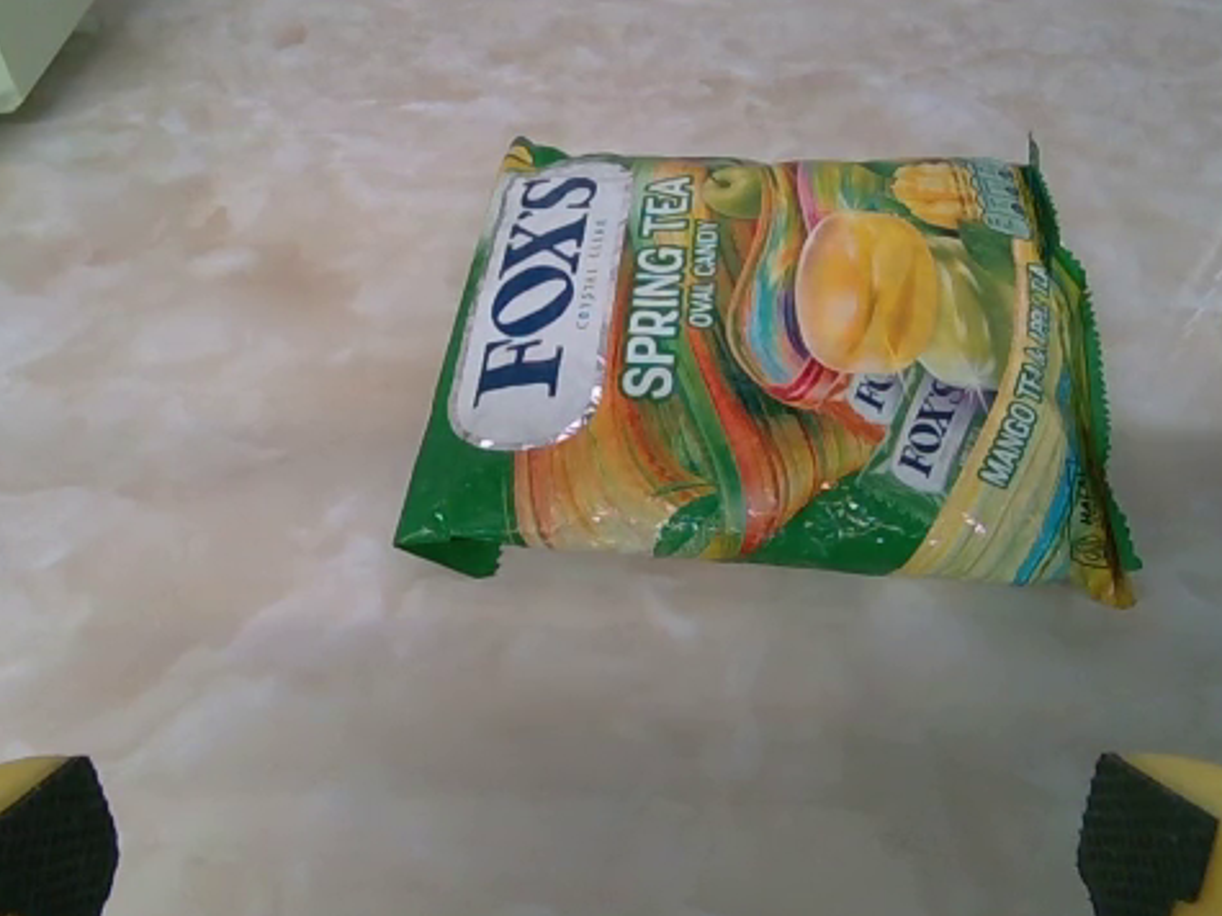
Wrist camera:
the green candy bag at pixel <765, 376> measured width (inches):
6
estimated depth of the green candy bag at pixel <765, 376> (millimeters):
211
